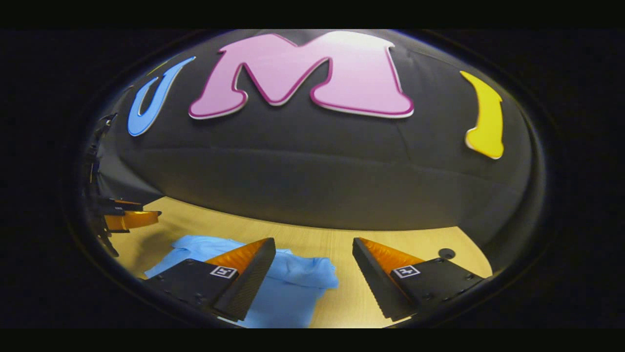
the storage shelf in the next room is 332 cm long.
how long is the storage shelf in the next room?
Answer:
332 cm
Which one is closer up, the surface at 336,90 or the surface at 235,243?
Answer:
The surface at 336,90.
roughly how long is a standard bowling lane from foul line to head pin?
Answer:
about 18 meters (60 feet)
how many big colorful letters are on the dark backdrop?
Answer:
three
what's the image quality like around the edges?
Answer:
it's a fisheye view that bends things and fades to black around the edges.
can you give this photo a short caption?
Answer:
robot gripper over a blue cloth
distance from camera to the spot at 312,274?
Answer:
Around 227 mm.
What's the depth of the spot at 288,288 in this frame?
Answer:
Around 188 mm.
